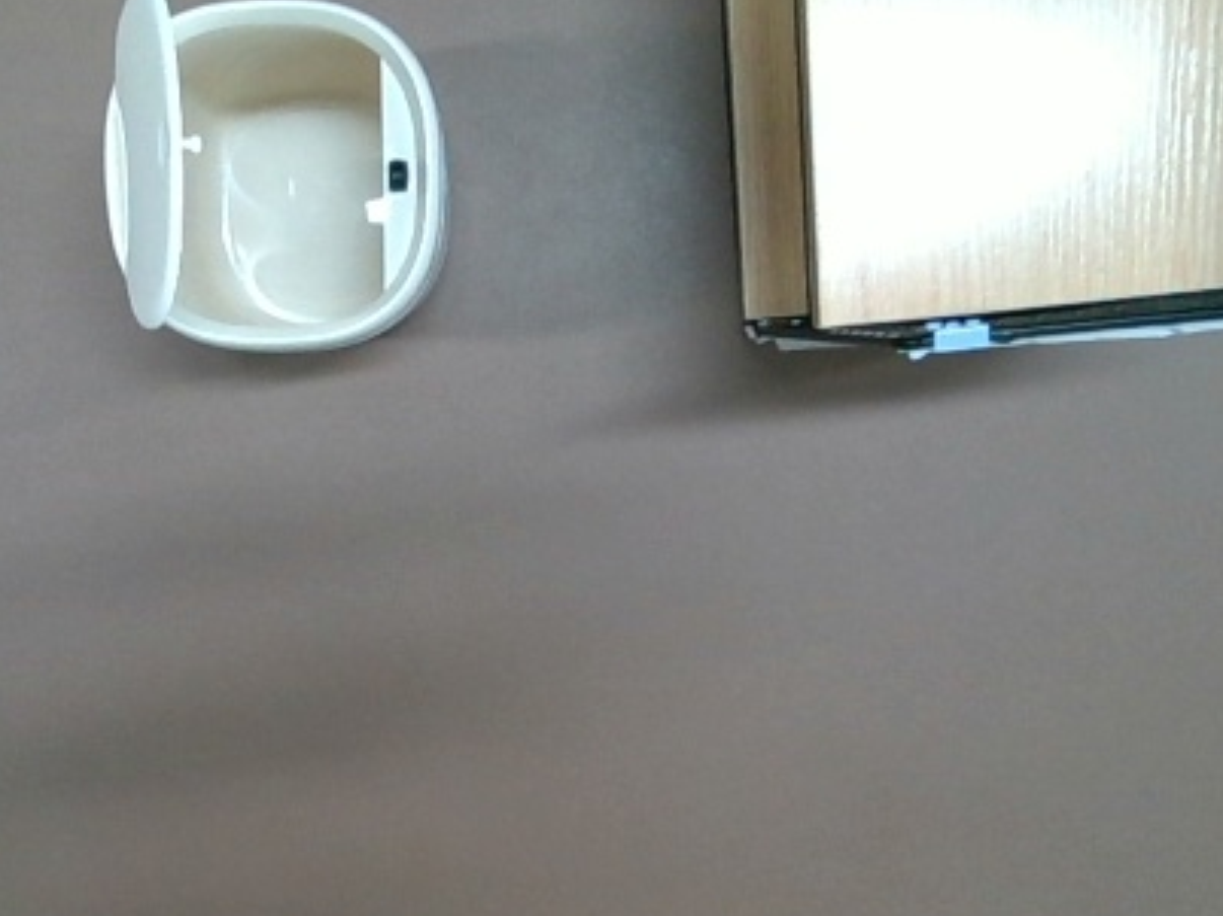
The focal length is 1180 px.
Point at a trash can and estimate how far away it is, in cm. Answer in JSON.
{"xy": [278, 174], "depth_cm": 57.4}
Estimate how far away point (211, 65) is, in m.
0.489
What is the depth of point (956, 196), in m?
0.414
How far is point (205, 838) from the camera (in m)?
0.650
